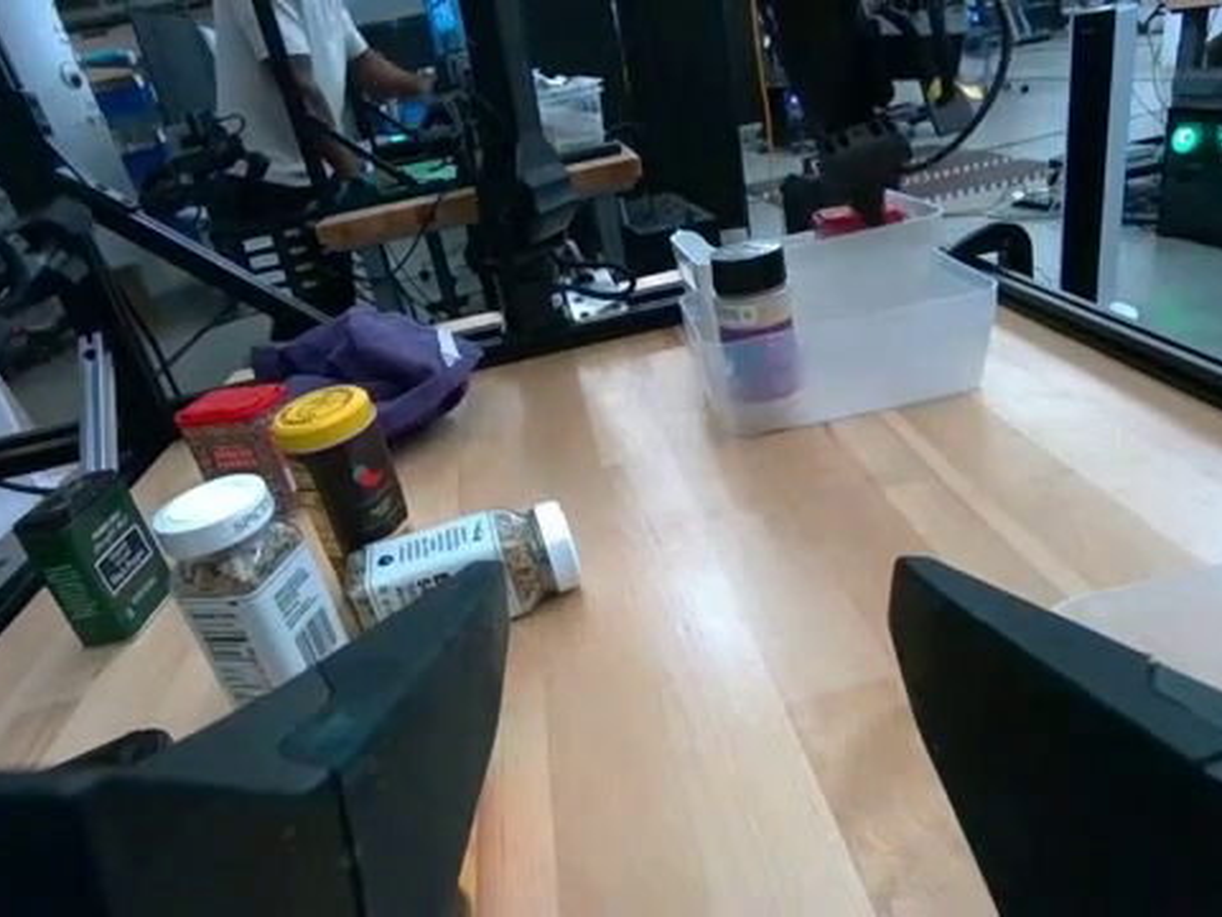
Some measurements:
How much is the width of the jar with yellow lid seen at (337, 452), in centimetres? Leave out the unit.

4.8

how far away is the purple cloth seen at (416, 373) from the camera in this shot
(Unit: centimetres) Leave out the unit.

62.7

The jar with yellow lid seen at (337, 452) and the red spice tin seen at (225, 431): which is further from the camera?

red spice tin

